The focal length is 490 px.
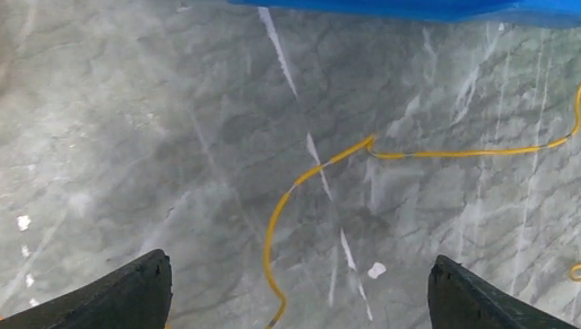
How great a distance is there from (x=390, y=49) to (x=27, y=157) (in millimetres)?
129

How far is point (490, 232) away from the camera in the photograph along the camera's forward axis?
19.8cm

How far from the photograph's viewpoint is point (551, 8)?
0.422ft

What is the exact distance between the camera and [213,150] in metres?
0.17

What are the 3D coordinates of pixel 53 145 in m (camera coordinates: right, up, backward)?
(-0.077, 0.006, -0.165)

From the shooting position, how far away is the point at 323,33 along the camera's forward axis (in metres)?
0.17

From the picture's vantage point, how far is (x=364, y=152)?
0.18 m

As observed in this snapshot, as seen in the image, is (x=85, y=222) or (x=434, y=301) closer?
(x=434, y=301)

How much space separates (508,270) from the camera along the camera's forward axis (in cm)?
20.2

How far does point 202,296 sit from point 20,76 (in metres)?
0.10

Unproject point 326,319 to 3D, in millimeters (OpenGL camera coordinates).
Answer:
(14, -62, -191)

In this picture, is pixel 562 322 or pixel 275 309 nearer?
pixel 562 322

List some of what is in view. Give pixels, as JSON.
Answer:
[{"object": "yellow strand", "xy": [475, 152]}]

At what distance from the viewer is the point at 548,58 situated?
19.1 cm

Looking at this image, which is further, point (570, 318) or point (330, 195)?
point (570, 318)

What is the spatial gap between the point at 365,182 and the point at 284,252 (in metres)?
0.04

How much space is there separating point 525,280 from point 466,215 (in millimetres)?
45

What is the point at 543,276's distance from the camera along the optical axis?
20.6 centimetres
